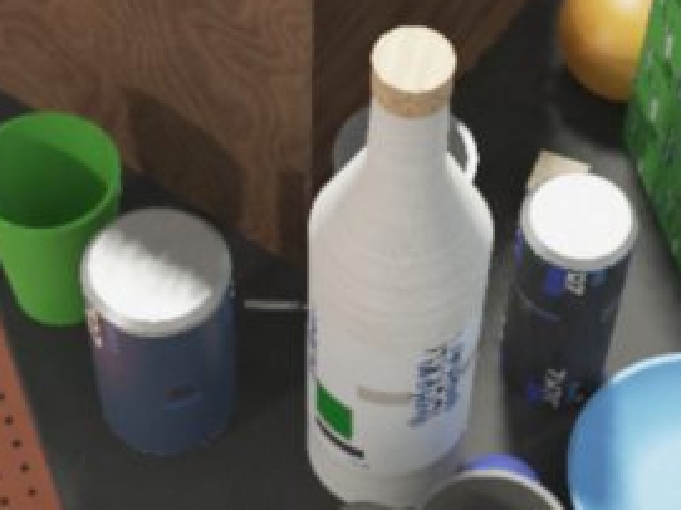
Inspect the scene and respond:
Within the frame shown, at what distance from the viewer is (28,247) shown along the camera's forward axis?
972mm

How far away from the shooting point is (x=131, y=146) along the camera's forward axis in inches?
42.61

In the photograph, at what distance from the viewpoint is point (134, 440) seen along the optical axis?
100.1 centimetres

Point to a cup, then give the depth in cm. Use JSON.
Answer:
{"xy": [46, 192], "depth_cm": 103.7}

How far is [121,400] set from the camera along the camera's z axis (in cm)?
97.2

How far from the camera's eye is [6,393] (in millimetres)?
1742
